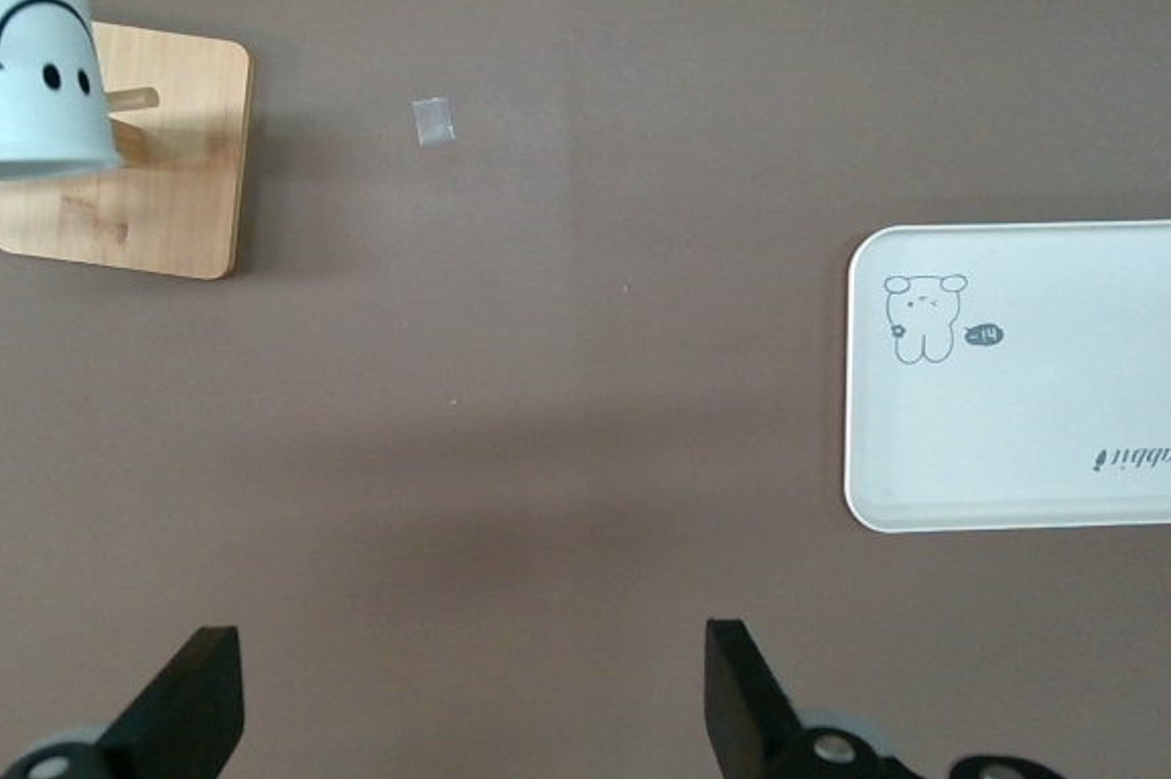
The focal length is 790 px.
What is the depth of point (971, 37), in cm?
53.5
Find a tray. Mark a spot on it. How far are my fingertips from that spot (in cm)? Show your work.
Where the fingertips would meet: pixel (478, 640), depth ≈ 16.4 cm
Tray: pixel (1011, 345), depth ≈ 55.7 cm
Ahead = object depth - fingertip depth = 55.7 - 16.4 = 39.3 cm
Right of the fingertips ≈ 35.6 cm
Down from the fingertips ≈ -6.1 cm
Total distance = √(ahead² + right² + down²) = √(39.3² + 35.6² + (-6.1)²) = 53.4 cm
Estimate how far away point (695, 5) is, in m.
0.529
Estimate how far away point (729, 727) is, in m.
0.131
